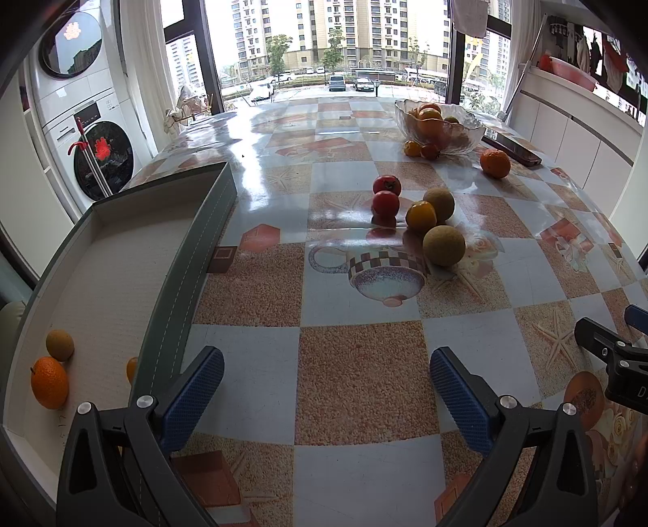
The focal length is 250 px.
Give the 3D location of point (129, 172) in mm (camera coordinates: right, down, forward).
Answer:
(-1209, -645, 1079)

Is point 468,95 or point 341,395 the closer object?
point 341,395

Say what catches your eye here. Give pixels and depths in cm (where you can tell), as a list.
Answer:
- yellow fruit [421,215]: 15.9 cm
- tan fruit [59,345]
- grey tray [101,264]
- orange [495,163]: 21.5 cm
- washing machine [96,154]
- glass bowl [439,129]

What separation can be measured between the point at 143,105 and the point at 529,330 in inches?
79.57

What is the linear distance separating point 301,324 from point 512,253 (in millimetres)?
165

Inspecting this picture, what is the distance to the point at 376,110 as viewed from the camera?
0.40 meters

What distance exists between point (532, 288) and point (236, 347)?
0.646 ft

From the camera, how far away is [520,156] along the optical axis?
26.9 cm

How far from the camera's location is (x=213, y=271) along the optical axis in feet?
0.53

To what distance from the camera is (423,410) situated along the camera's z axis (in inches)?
3.86

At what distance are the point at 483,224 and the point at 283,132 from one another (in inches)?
12.15

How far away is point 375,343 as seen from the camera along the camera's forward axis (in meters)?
0.12

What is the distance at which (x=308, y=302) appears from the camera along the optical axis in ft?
0.46

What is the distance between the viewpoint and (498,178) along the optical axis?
22.7cm

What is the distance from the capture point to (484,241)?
164 millimetres

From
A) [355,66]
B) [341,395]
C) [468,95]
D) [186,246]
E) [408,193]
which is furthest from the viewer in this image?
[355,66]

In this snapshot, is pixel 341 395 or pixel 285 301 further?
pixel 285 301

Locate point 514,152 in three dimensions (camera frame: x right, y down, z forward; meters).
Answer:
(0.298, -0.197, 0.276)
